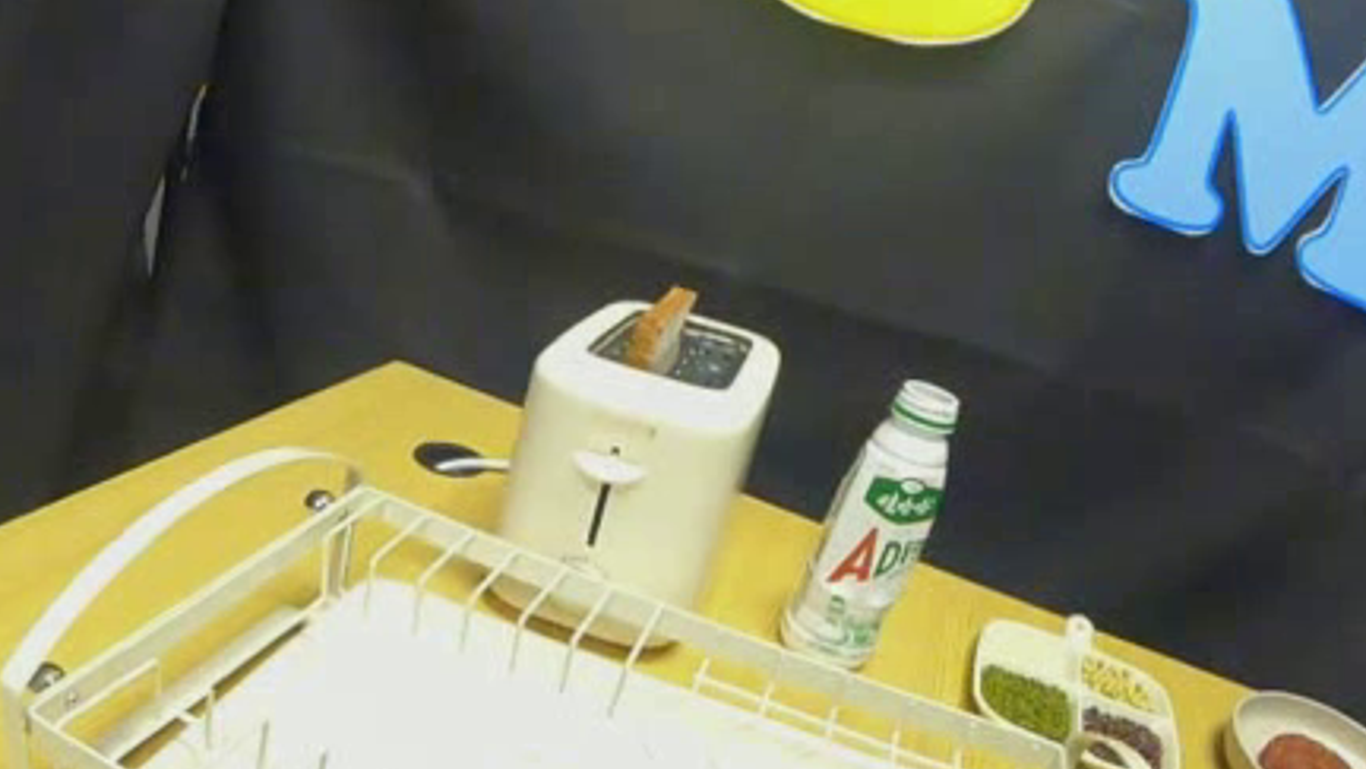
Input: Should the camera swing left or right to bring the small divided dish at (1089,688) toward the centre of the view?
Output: Right.
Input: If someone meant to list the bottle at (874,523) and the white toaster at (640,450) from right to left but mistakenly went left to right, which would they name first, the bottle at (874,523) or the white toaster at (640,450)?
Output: The white toaster.
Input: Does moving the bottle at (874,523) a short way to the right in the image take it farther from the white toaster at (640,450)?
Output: Yes.
